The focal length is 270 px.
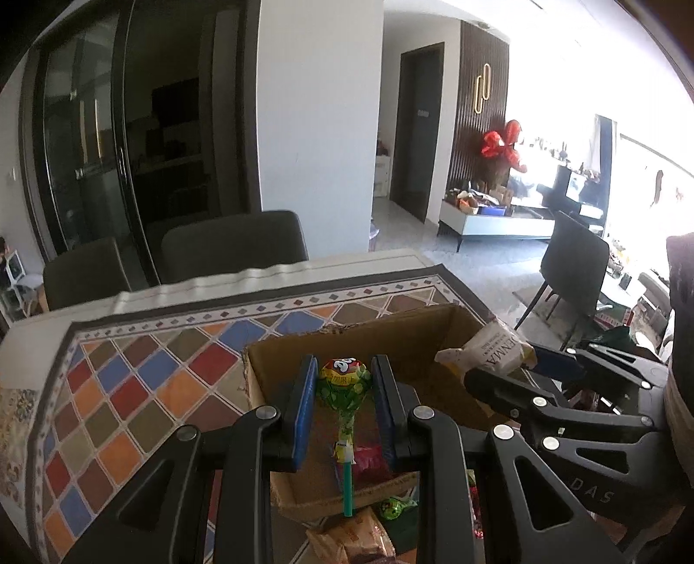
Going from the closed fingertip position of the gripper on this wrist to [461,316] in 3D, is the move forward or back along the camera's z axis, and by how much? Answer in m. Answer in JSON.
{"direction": "forward", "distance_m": 0.144}

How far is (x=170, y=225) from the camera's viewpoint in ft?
8.469

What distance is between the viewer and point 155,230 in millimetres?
2483

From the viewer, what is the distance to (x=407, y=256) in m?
0.675

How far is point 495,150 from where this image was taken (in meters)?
1.984

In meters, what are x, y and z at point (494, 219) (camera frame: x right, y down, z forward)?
(1.414, -0.713, 2.156)

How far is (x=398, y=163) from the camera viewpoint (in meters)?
3.182

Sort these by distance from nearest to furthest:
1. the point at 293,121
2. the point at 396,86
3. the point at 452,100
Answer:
the point at 293,121, the point at 452,100, the point at 396,86

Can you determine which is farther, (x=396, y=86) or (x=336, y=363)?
(x=396, y=86)

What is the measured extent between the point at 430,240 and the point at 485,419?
8.020 ft

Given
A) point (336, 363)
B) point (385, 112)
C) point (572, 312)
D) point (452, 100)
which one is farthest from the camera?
point (385, 112)

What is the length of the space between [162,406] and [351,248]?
4.476ft

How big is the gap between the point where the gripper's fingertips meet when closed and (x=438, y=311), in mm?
176

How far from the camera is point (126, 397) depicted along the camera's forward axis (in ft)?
0.981

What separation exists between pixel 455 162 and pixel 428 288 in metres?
2.200

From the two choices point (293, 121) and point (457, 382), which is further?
point (293, 121)

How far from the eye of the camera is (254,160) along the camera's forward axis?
1080mm

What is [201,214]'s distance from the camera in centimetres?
272.3

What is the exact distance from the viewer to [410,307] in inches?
20.01

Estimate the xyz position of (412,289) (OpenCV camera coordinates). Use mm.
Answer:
(146, -12, 557)

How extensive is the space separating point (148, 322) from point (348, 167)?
1159mm

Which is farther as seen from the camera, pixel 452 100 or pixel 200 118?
pixel 452 100

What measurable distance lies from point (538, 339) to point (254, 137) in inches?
79.48

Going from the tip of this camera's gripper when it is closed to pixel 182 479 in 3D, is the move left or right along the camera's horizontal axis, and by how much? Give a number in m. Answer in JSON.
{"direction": "left", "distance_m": 0.041}

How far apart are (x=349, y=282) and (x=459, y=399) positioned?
13.79 inches

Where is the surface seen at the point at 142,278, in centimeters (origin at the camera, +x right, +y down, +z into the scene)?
(-126.5, -10.5, 132.6)

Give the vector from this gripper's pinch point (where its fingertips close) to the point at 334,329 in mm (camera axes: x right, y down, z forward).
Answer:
(-8, -3, 112)
